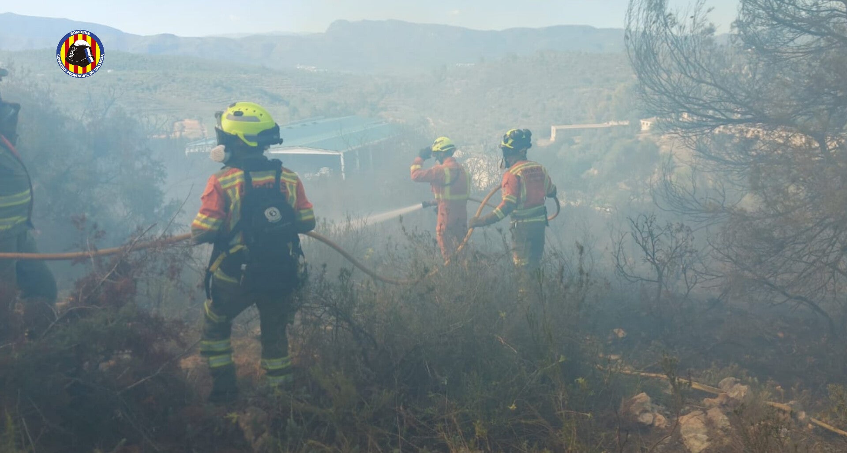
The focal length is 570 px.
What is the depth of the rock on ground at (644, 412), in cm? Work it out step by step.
Endpoints: (633, 395), (663, 428)
True size ≈ 29.4 cm
Apparent size = √((663 − 633)² + (428 − 395)²) = 45 px
Depth = focal length × true size ÷ apparent size = 570 × 29.4 ÷ 45 = 372.4 cm
